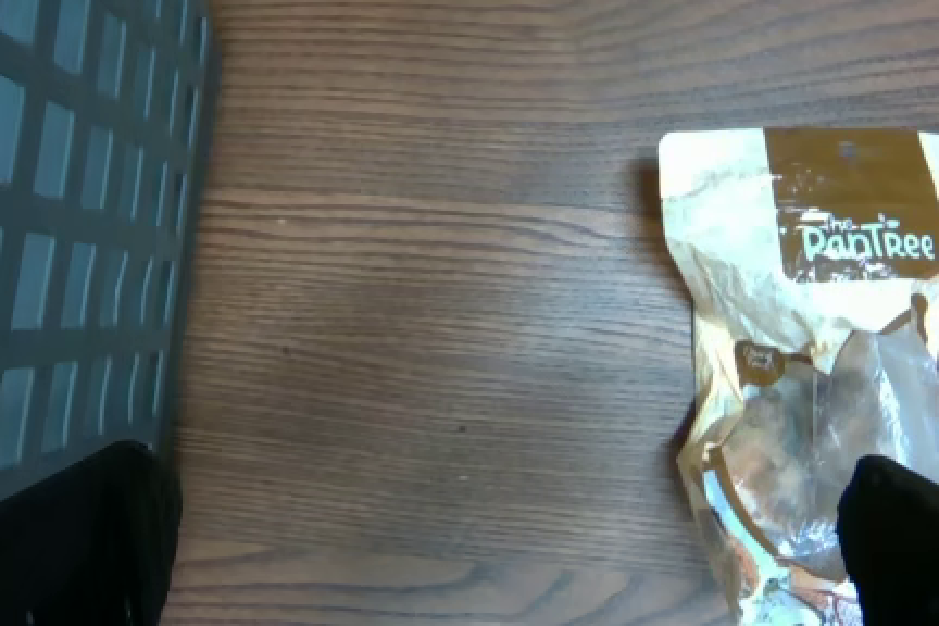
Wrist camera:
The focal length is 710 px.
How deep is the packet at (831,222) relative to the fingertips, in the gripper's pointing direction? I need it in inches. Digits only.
7.0
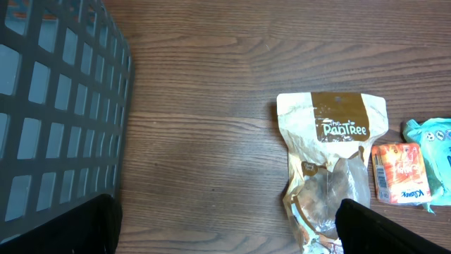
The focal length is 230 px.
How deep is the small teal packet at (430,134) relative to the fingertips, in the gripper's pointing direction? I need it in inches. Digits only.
7.6
